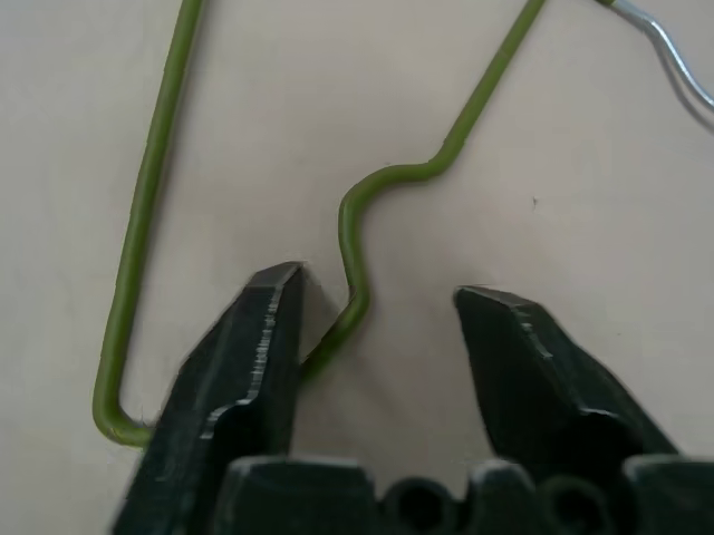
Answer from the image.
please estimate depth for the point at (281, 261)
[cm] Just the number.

10.4

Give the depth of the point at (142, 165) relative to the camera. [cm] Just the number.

10.2

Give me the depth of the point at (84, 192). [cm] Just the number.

9.8

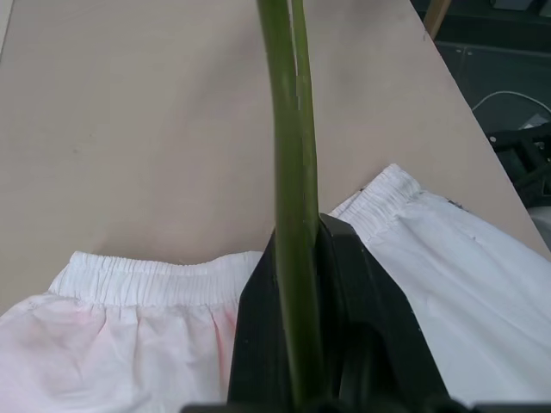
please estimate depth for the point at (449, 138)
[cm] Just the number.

24.7

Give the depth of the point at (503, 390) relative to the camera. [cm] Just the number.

16.7

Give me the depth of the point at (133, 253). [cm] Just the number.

21.9

